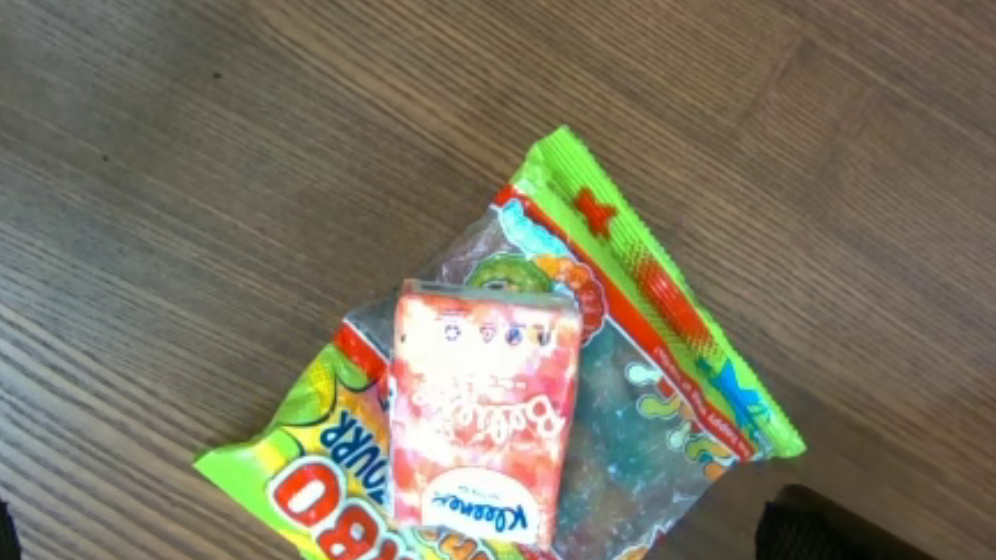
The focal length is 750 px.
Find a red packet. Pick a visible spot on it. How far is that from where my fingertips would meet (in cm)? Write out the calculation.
Where the fingertips would meet: at (384, 529), depth ≈ 9.5 cm
Red packet: at (485, 369), depth ≈ 21.0 cm
Forward = object depth - fingertip depth = 21.0 - 9.5 = 11.5 cm
Right of the fingertips ≈ 2.7 cm
Down from the fingertips ≈ -0.4 cm
Distance = sqrt(forward^2 + right^2 + down^2) = sqrt(11.5^2 + 2.7^2 + (-0.4)^2) = 11.8 cm
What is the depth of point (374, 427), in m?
0.252
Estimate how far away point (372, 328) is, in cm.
25.7
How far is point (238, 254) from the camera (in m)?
0.255
